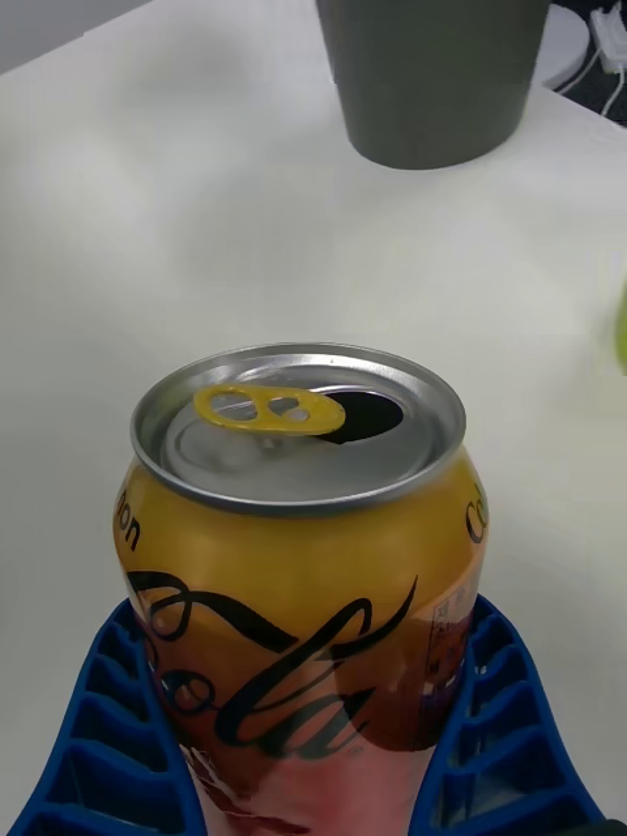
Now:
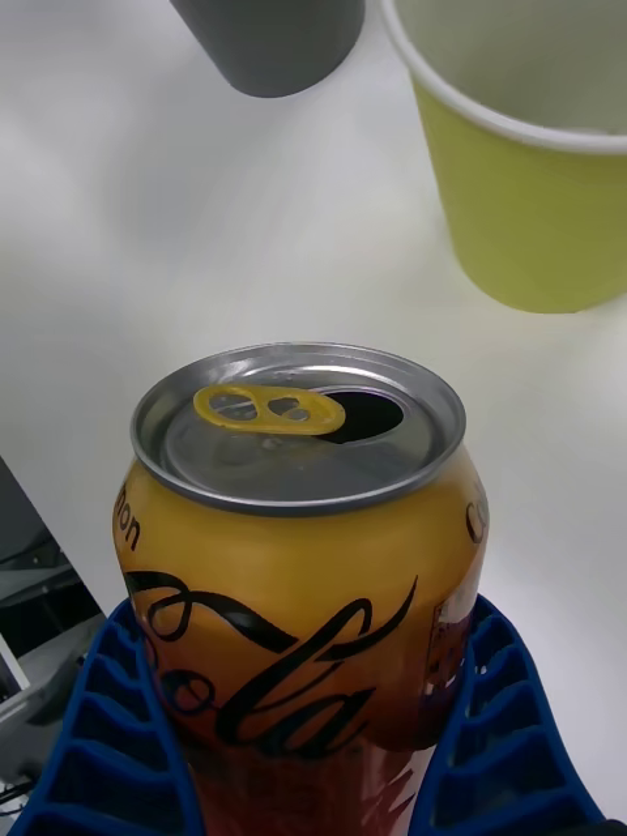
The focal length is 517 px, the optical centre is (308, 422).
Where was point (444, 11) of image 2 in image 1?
out of view
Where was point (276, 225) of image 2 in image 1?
[385, 287]
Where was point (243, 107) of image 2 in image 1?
[372, 173]
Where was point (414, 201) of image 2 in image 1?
[571, 291]
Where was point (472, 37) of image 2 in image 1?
out of view
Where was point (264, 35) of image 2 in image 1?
[428, 83]
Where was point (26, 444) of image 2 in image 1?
out of view
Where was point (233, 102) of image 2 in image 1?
[361, 167]
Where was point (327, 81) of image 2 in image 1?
[474, 163]
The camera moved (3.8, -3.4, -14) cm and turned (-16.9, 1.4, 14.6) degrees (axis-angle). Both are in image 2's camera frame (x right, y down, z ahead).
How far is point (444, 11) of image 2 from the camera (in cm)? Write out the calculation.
Match in image 1: out of view, so can't triangulate
Depth by eye ≈ 27.7 cm
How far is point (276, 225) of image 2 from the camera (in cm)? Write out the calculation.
Match in image 1: (385, 287)
Lens distortion: small
Without the rotation = (385, 287) rotated by (16.9, -1.4, -14.6) degrees = (319, 91)
Parallax in y = 91 - 225 = -134 px
Pixels from centre = 91 - 422 = -331 px
Depth = (focal length × move down - pixels from centre × move ahead) / parallax = (517 × (-3.4) - (-331) × (-14)) / (-134) = (-1757.8 - 4634) / (-134) = -6391.8 / (-134) = 47.7 cm
